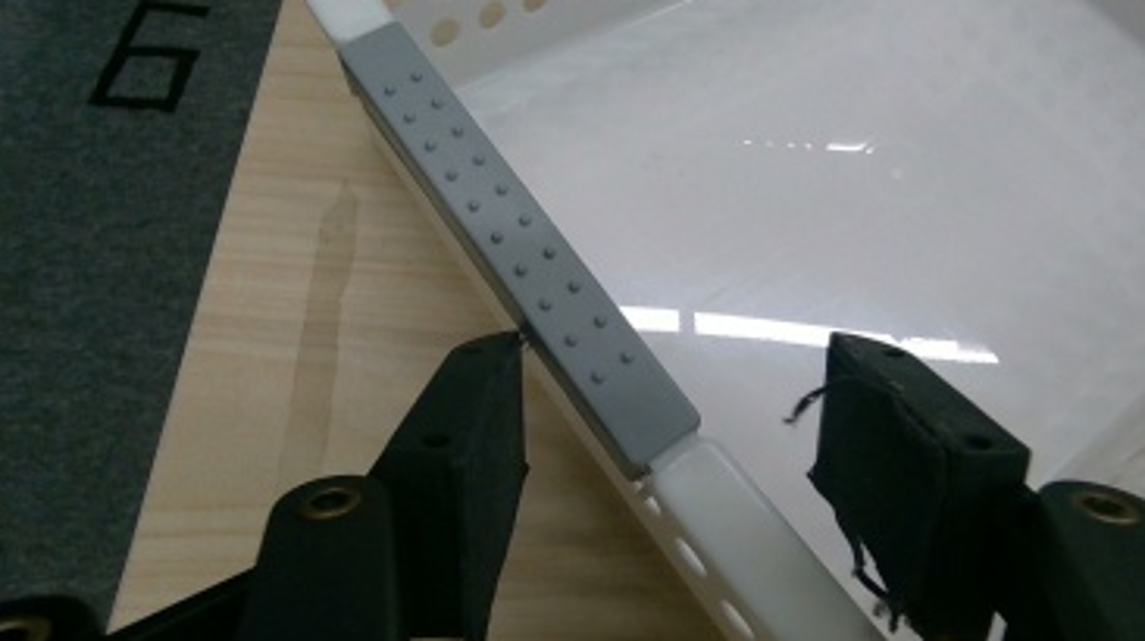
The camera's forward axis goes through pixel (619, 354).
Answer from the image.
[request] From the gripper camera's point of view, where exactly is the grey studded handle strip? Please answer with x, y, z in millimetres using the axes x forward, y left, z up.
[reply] (94, -1, -6)
